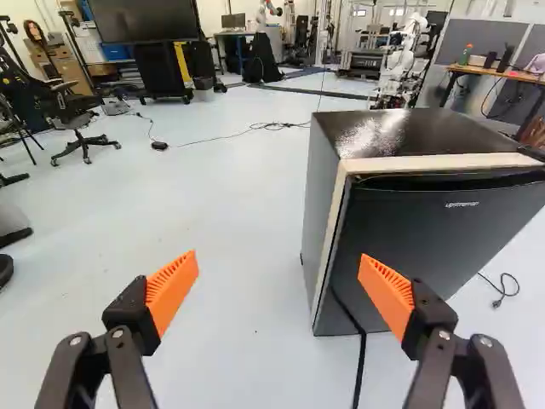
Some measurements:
which nearer the floor @ (231, 221) vs the spot at pixel (365, 151):
The spot at pixel (365, 151)
the spot at pixel (365, 151) → the floor @ (231, 221) length:
3.7 feet
far object the spot at pixel (323, 250) vs the spot at pixel (197, 141):
The spot at pixel (197, 141)
